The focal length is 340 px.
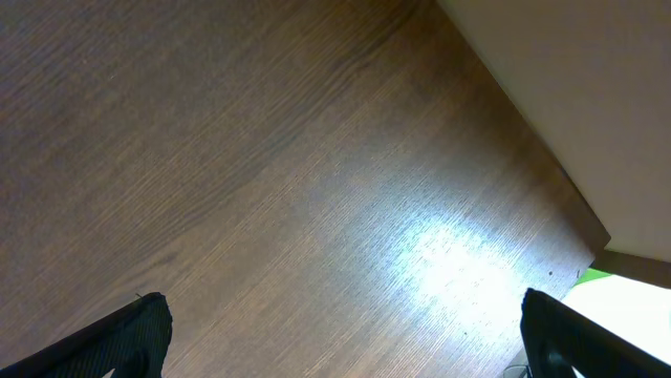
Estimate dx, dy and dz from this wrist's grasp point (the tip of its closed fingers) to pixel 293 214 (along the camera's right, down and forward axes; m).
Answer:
(-0.040, -0.007, 0.252)

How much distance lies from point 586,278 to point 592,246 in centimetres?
4.4

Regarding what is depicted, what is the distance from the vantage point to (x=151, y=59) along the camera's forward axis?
0.308 meters

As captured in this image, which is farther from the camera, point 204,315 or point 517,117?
point 517,117

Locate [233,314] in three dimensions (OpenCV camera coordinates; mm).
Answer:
(-99, 127, 339)

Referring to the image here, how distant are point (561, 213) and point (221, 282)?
1.359 feet

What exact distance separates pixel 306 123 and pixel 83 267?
245 millimetres

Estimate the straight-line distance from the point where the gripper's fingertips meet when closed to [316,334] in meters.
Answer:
0.293

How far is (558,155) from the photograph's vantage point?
410mm

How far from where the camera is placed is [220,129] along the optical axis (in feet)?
1.068

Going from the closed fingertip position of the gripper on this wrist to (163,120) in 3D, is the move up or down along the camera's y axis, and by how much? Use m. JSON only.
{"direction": "up", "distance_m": 0.097}

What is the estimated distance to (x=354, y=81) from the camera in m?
0.354

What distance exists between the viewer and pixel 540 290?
0.426 metres

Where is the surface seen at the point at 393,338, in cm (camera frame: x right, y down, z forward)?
(6.9, 17.0, 38.3)

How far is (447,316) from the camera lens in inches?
15.64

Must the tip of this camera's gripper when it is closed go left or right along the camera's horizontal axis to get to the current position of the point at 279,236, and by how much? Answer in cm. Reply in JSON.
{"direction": "left", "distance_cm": 5.4}

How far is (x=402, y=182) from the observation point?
373mm

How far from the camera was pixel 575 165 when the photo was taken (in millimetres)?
399

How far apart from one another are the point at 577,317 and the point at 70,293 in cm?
37.5

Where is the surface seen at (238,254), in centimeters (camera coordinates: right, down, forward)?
(-9.3, 6.6, 33.7)

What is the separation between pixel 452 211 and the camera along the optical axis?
39.0 cm

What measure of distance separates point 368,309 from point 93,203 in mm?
289

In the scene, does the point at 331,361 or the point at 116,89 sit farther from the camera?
the point at 331,361

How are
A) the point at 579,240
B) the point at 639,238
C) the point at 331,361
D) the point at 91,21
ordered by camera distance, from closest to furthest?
the point at 91,21, the point at 331,361, the point at 639,238, the point at 579,240

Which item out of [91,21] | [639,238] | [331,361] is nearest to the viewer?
[91,21]

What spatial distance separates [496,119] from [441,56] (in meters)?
0.099

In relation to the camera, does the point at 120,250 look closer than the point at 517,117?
Yes
